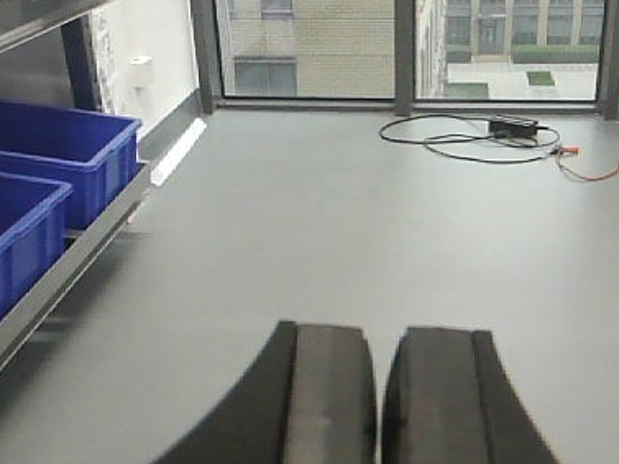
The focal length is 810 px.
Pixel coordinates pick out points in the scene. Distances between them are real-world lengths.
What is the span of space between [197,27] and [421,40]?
35.13 inches

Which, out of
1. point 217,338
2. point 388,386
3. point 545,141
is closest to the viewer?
point 388,386

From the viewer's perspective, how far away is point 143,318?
1.929 metres

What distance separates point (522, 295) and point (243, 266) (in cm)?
71.8

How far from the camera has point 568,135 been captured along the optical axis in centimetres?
294.5

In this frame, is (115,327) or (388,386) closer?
(388,386)

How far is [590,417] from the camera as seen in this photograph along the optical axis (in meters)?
1.505

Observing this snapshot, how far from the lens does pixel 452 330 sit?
4.72 inches

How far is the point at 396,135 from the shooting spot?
10.030 ft

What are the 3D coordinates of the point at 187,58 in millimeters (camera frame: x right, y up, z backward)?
(-471, 680, -3183)

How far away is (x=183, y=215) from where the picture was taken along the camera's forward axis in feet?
8.129

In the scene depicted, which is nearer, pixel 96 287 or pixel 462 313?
pixel 462 313

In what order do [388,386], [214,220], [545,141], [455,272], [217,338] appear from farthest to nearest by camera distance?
[545,141] → [214,220] → [455,272] → [217,338] → [388,386]

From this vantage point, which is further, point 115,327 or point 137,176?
point 137,176

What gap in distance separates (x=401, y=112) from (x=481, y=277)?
1.395 meters

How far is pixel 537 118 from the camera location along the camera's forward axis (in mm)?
3143

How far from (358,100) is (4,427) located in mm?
2122

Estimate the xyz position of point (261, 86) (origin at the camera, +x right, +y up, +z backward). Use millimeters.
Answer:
(-199, 617, -3419)

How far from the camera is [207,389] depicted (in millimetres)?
1663

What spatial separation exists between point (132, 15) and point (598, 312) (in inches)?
67.65

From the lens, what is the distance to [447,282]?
200.1 cm

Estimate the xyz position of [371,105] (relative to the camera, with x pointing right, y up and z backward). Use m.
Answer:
(0.258, 0.523, -3.324)

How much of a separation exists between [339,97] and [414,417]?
131.13 inches
